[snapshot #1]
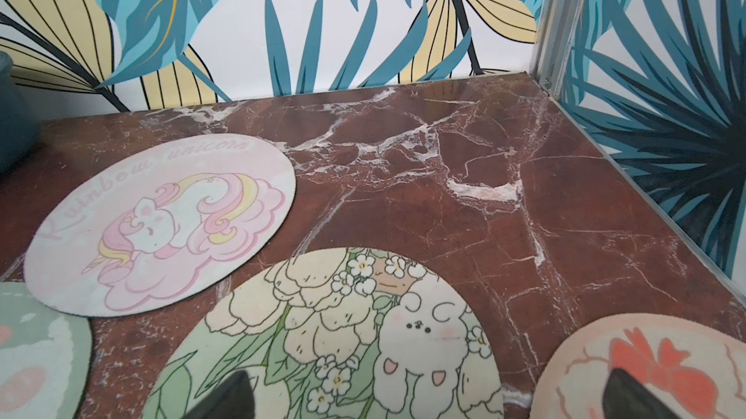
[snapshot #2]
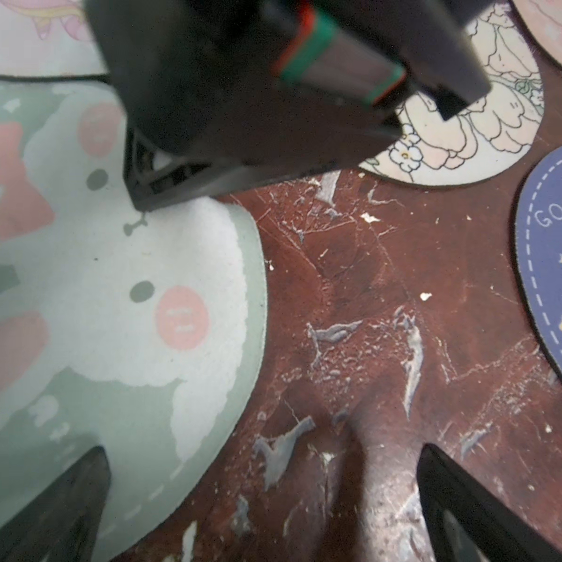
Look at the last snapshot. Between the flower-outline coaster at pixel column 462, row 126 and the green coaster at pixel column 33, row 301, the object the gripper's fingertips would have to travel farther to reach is the flower-outline coaster.
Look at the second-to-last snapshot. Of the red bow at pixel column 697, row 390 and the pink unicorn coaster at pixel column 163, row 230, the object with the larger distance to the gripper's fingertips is the pink unicorn coaster.
